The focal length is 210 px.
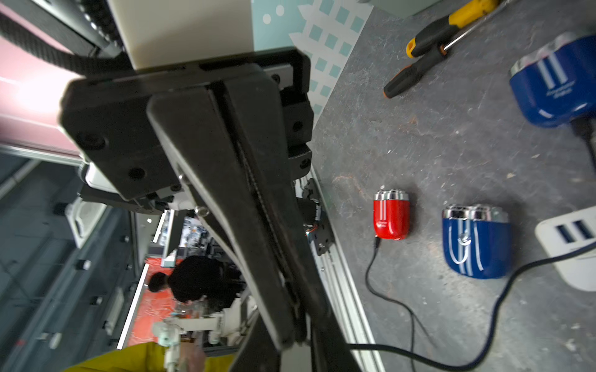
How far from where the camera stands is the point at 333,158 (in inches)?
21.22

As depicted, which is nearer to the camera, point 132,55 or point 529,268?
point 132,55

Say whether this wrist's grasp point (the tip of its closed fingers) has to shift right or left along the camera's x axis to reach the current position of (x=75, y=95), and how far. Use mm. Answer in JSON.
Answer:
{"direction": "left", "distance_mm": 75}

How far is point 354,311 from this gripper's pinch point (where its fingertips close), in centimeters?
35.3

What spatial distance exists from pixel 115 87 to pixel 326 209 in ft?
1.594

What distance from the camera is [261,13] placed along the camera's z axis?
1.722 feet

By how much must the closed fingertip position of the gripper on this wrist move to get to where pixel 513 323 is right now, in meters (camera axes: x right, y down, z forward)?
(0.208, 0.076, 0.102)

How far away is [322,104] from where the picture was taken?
704 mm

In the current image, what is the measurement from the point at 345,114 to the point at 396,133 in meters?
0.188

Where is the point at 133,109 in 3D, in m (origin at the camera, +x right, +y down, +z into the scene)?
(-0.059, -0.024, 0.077)

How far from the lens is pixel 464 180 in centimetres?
25.4

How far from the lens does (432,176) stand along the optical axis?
0.292m

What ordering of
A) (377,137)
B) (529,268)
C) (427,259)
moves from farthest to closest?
1. (377,137)
2. (427,259)
3. (529,268)

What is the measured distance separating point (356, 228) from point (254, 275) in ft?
1.259

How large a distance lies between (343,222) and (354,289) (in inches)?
4.88

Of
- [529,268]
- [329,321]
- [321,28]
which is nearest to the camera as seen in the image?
[329,321]

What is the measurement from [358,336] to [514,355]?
8.48 inches

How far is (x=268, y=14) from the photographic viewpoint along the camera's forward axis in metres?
0.529

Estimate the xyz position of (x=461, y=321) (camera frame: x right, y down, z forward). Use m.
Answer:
(0.189, 0.148, 0.233)

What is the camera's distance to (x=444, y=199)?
0.273 m

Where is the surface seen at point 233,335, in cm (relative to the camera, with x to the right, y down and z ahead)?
(-27.8, 68.1, 97.5)

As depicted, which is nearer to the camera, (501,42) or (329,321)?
(329,321)

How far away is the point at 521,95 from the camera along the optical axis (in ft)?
0.648

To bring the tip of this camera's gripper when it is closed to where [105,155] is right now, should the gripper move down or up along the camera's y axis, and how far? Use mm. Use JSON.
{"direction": "up", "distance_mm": 60}

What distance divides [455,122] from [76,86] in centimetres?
35.8

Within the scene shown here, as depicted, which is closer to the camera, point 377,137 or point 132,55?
point 132,55

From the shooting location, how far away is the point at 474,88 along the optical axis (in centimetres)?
26.2
